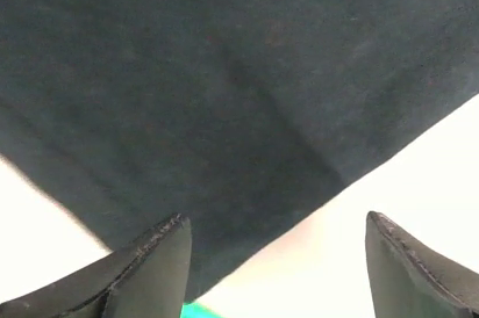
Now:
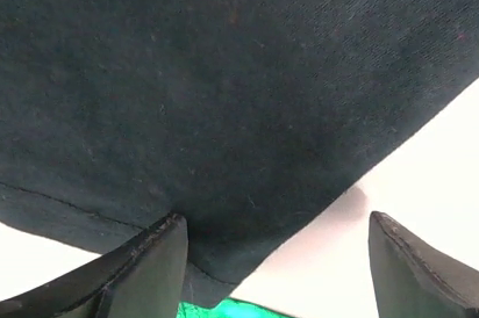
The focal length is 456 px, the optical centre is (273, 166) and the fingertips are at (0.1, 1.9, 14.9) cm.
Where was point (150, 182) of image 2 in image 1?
[165, 168]
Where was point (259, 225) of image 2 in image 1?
[247, 226]
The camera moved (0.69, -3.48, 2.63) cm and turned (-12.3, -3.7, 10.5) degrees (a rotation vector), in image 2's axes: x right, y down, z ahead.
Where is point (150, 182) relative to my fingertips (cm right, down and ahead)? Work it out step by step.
In image 1: (165, 168)
Lens distortion: small
With the camera's turn undone = (165, 168) rotated by (12.3, 3.7, -10.5) degrees = (187, 87)
Parallax in y = 87 - 182 = -95 px
Pixels from centre = 87 - 166 = -79 px
Depth = (focal length × move down - pixels from centre × move ahead) / parallax = (456 × (-3.48) - (-79) × 2.63) / (-95) = (-1586.88 - (-207.77)) / (-95) = -1379.11 / (-95) = 14.5 cm
Right of the camera = (x - centre x) × depth / focal length = (150 - 273) × 14.5 / 456 = -3.9 cm
Down from the camera = (y - centre y) × depth / focal length = (182 - 166) × 14.5 / 456 = 0.5 cm
Offset = (right, down, depth) - fingertips = (-3.9, 0.5, 14.5) - (0.1, 1.9, 14.9) = (-4.0, -1.4, -0.4) cm
If I closed now, would that point be between the fingertips? maybe
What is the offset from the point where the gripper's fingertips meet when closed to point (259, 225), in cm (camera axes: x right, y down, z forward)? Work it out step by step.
In image 1: (247, 226)
Lens distortion: small
With the camera's turn undone = (247, 226) rotated by (12.3, 3.7, -10.5) degrees = (279, 129)
Parallax in y = 129 - 225 = -96 px
Pixels from centre = 129 - 166 = -37 px
Depth = (focal length × move down - pixels from centre × move ahead) / parallax = (456 × (-3.48) - (-37) × 2.63) / (-96) = (-1586.88 - (-97.31)) / (-96) = -1489.57 / (-96) = 15.5 cm
Right of the camera = (x - centre x) × depth / focal length = (259 - 273) × 15.5 / 456 = -0.5 cm
Down from the camera = (y - centre y) × depth / focal length = (225 - 166) × 15.5 / 456 = 2.0 cm
Offset = (right, down, depth) - fingertips = (-0.5, 2.0, 15.5) - (0.1, 1.9, 14.9) = (-0.6, 0.1, 0.6) cm
If I closed now, would that point be between the fingertips? yes
